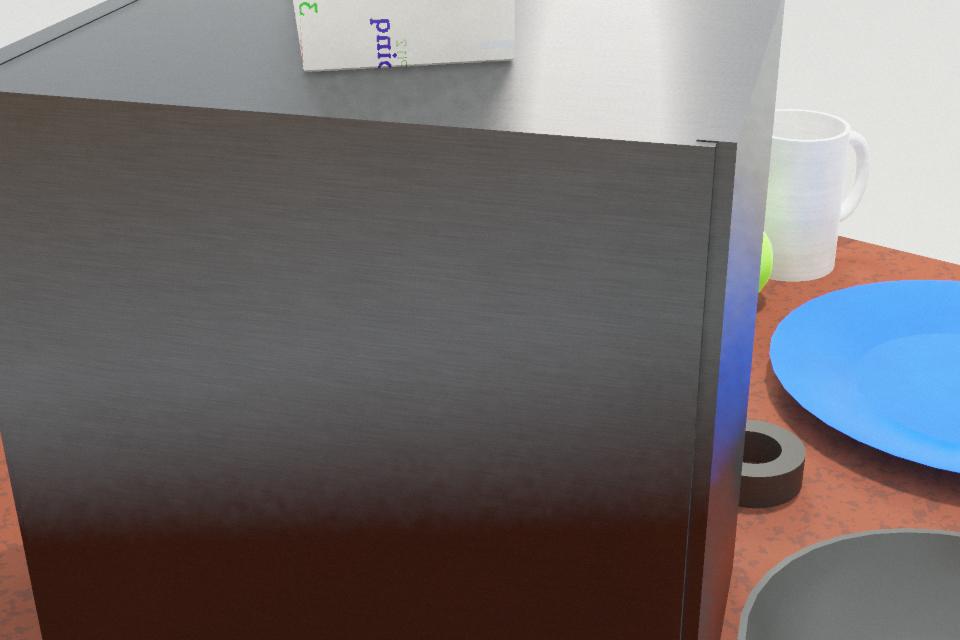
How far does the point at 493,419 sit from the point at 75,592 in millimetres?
185

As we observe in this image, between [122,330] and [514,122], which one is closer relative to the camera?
[514,122]

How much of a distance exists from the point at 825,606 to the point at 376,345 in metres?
0.272

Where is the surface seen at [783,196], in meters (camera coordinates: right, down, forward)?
(0.204, -0.083, 0.892)

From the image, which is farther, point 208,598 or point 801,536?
point 801,536

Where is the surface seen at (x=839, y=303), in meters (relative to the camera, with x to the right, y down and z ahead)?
(0.230, -0.011, 0.851)

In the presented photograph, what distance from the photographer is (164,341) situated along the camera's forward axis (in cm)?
42.1

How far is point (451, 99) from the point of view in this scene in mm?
384

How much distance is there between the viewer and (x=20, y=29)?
4.001 m

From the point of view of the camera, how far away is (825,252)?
3.002ft

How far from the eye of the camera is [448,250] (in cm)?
37.9

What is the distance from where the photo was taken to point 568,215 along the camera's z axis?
36.4cm

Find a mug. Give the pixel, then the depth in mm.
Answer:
(810, 191), 888 mm

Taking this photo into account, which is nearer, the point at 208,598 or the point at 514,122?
the point at 514,122

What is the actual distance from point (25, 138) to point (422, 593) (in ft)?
0.625

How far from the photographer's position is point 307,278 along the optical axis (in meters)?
0.396

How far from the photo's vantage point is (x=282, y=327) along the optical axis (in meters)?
0.406

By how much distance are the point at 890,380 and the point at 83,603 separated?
494 mm
